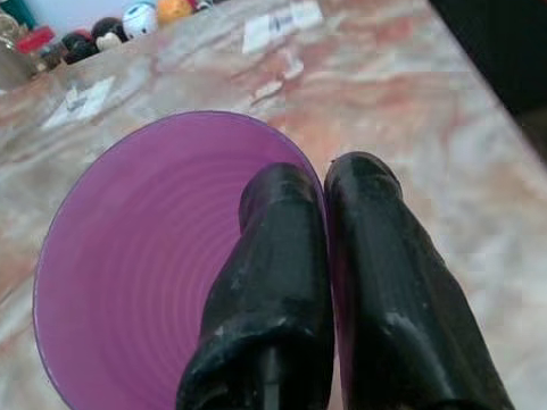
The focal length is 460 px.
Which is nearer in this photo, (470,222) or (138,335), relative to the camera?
(138,335)

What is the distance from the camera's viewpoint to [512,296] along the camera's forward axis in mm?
202

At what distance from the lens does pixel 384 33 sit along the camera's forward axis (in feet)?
1.49

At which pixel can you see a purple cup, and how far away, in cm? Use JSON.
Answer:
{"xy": [139, 273], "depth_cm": 13.1}

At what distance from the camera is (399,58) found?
404 mm

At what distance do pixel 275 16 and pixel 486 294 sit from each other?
51.2 centimetres

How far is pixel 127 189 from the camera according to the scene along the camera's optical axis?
12.9 cm

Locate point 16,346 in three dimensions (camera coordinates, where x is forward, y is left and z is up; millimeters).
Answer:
(319, 175, -97)

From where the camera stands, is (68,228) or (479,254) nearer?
(68,228)

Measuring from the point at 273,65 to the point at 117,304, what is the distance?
41.7 centimetres

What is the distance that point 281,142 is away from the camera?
12.3cm

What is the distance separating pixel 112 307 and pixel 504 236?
192mm

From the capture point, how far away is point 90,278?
124 mm

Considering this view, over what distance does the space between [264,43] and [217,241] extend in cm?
46.9

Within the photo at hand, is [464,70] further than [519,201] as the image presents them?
Yes

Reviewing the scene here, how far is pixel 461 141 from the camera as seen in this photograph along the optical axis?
0.962 ft

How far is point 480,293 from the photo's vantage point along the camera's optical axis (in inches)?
8.26

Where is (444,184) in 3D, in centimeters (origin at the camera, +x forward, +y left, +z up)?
(27.1, -10.3, 1.2)
